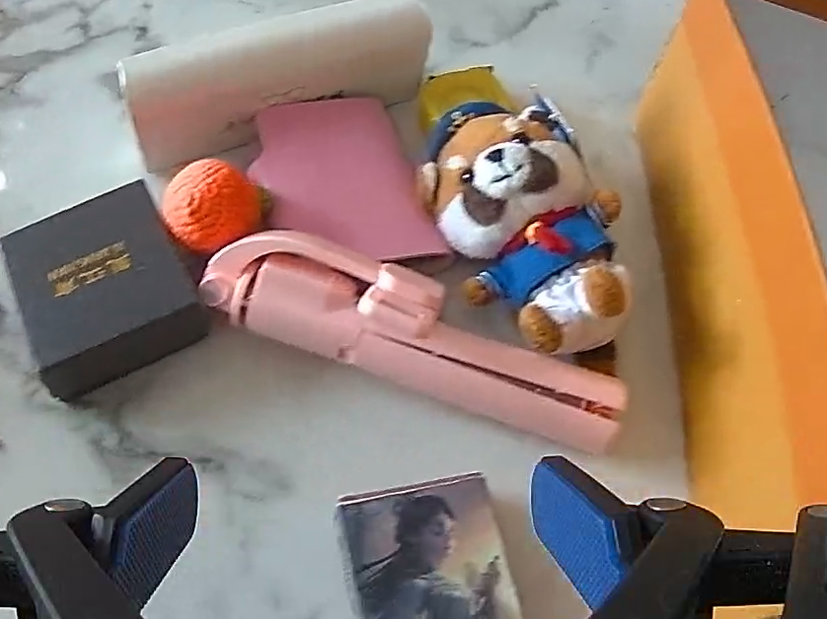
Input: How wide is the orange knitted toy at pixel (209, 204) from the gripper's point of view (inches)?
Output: approximately 1.5 in
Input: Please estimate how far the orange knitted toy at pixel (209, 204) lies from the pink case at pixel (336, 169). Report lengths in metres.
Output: approximately 0.069 m
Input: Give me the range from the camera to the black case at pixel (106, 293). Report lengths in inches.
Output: approximately 10.8 in
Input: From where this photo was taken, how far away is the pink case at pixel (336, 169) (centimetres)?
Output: approximately 32.9 cm
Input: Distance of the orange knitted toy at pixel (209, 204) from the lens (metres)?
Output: approximately 0.284 m
